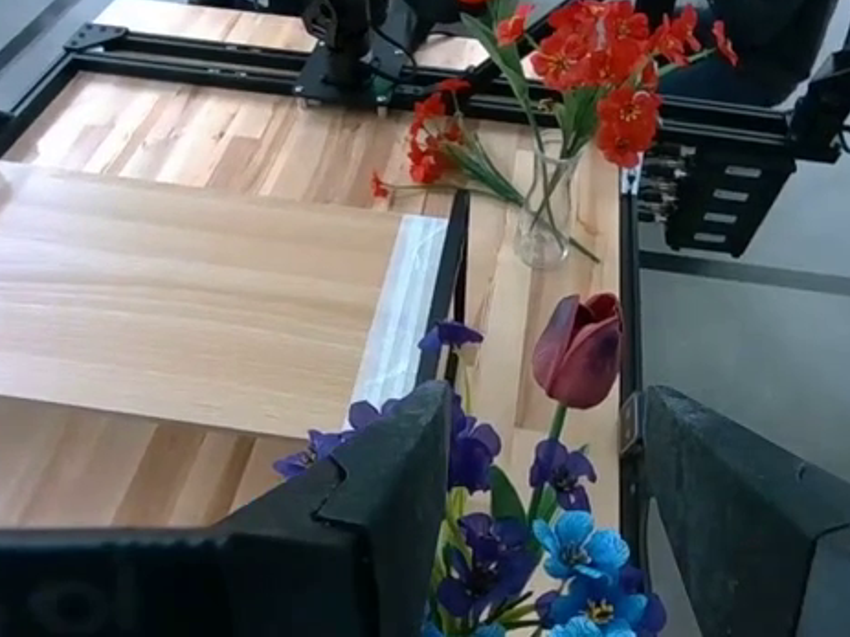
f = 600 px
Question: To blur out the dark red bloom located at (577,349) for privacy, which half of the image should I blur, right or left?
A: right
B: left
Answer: A

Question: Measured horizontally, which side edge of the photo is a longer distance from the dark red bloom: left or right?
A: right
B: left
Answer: B

